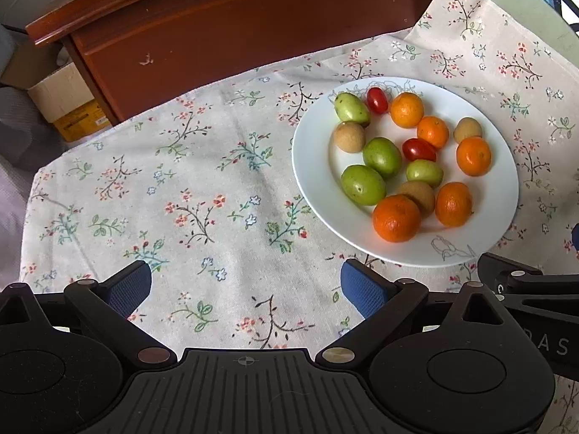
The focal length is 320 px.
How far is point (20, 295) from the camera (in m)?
0.075
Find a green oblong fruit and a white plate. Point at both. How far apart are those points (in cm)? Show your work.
Green oblong fruit: pixel (364, 186), depth ≈ 20.9 cm
White plate: pixel (320, 164), depth ≈ 24.7 cm
Difference in the image plane ≈ 3.0 cm
Depth difference = 24.7 − 20.9 = 3.8 cm
Distance = √(difference in the image plane² + depth difference²) = √(3.0² + 3.8²) = 4.8 cm
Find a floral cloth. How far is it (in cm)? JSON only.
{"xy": [188, 188], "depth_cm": 27.5}
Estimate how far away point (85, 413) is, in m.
0.039
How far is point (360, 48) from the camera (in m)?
0.338
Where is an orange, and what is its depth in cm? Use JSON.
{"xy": [397, 219], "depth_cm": 18.0}
